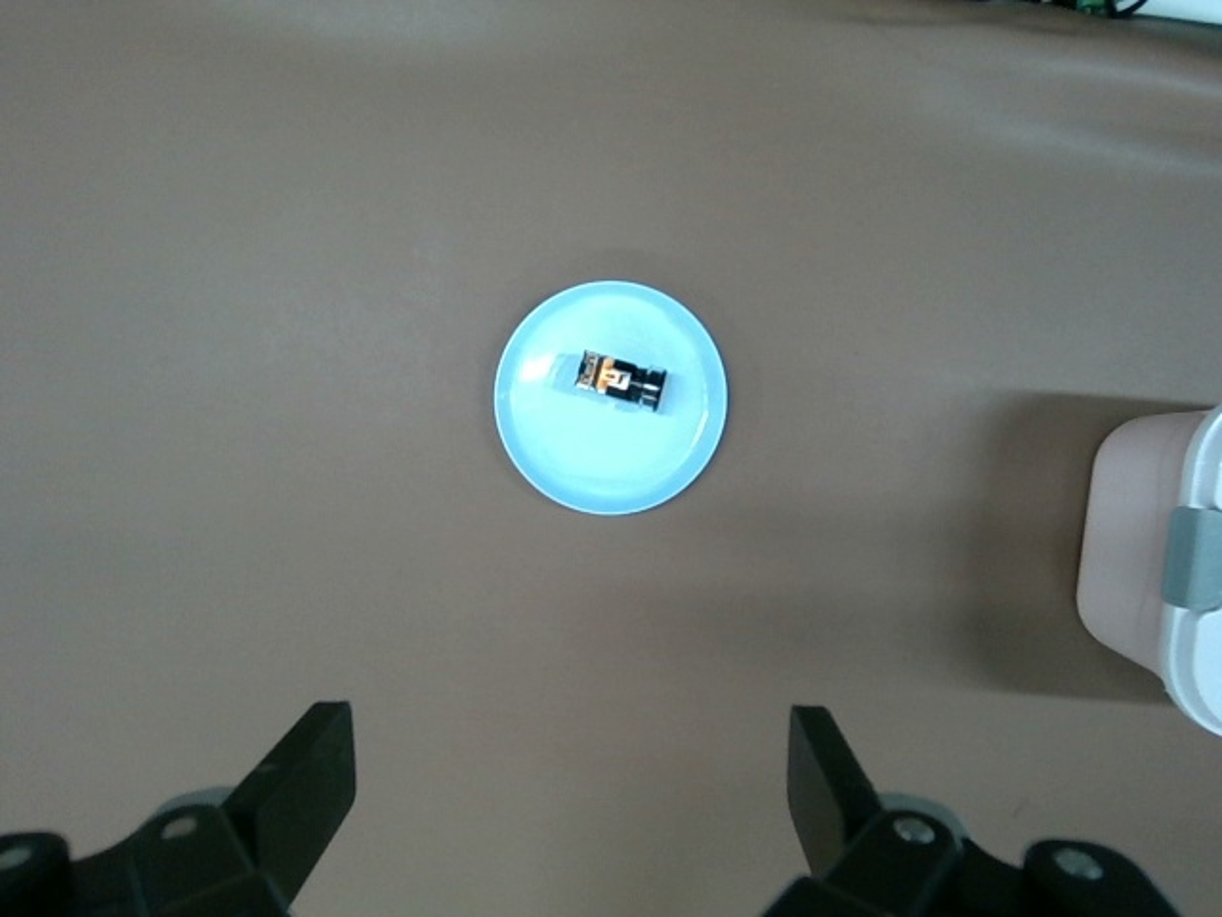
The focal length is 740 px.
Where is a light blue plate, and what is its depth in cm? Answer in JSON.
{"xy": [608, 457], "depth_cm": 60.6}
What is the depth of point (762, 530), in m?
0.616
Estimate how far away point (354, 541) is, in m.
0.610
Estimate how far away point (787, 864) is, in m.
0.635
